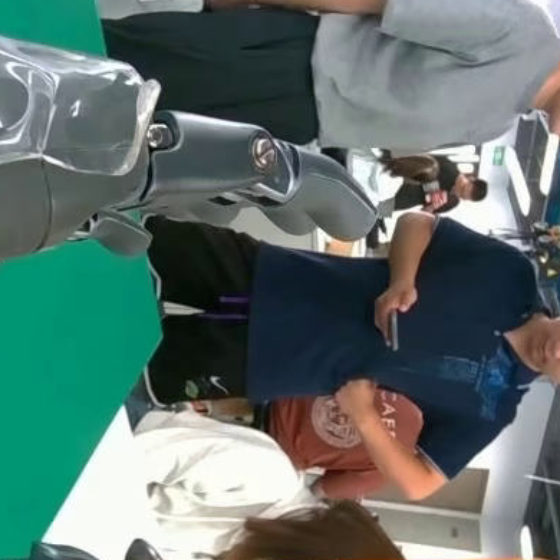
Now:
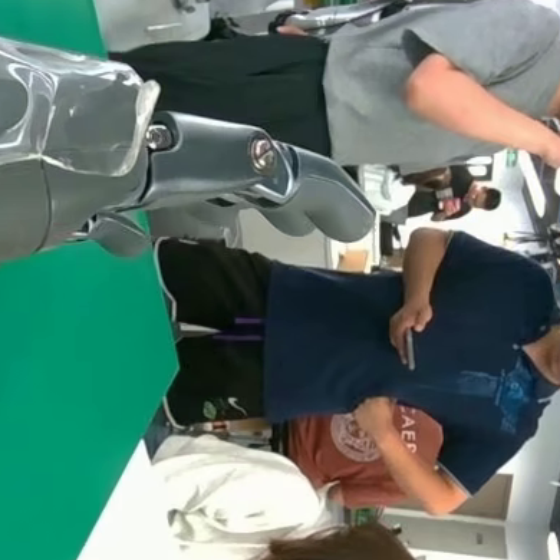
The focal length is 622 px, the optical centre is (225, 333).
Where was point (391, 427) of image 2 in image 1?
[372, 409]
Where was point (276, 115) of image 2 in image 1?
[266, 93]
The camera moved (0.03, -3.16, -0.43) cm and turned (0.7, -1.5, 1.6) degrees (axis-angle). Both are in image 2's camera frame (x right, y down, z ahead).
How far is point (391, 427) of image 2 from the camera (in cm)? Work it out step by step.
In image 1: (372, 409)
Lens distortion: small
With the camera's turn undone = (372, 409) rotated by (-0.7, 1.5, -1.6) degrees = (392, 413)
Disparity in y = 413 − 427 = -14 px
Pixels from centre = 413 − 333 = 80 px
Depth = (focal length × move down − pixels from centre × move ahead) / disparity = (622 × (-3.16) − 80 × (-0.43)) / (-14) = (-1965.52 − (-34.4)) / (-14) = -1931.12 / (-14) = 137.9 cm
